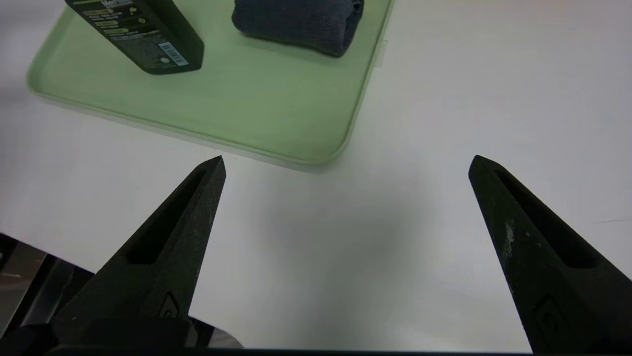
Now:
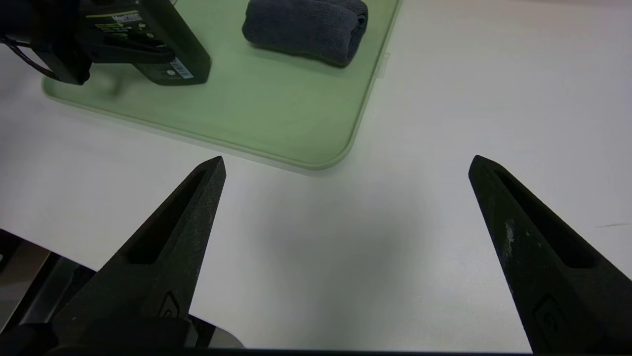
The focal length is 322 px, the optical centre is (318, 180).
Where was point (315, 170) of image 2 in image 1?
[312, 166]
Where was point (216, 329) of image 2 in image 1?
[215, 329]
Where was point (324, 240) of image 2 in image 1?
[323, 238]
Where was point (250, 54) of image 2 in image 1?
[241, 44]
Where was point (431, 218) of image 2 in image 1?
[431, 214]
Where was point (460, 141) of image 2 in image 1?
[460, 133]
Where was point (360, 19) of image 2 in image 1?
[356, 4]
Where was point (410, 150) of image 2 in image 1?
[409, 144]
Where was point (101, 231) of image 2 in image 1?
[96, 232]
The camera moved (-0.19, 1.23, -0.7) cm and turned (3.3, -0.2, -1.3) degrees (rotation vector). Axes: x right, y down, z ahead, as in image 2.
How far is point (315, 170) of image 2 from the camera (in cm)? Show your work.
Same point in image 1: (312, 166)
Lens distortion: small
Corrected for the turn = (312, 166) rotated by (-3.3, 0.2, 1.3) degrees = (313, 184)
Parallax in y = 184 − 170 = 14 px
Pixels from centre = 184 − 180 = 4 px
Depth = (focal length × move down − pixels from centre × move ahead) / parallax = (322 × 1.23 − 4 × (-0.7)) / 14 = (396.06 − (-2.8)) / 14 = 398.86 / 14 = 28.5 cm
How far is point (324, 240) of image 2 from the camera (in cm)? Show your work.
Same point in image 1: (323, 238)
Lens distortion: small
Corrected for the turn = (323, 238) rotated by (-3.3, 0.2, 1.3) degrees = (323, 257)
Parallax in y = 257 − 240 = 17 px
Pixels from centre = 257 − 180 = 77 px
Depth = (focal length × move down − pixels from centre × move ahead) / parallax = (322 × 1.23 − 77 × (-0.7)) / 17 = (396.06 − (-53.9)) / 17 = 449.96 / 17 = 26.5 cm
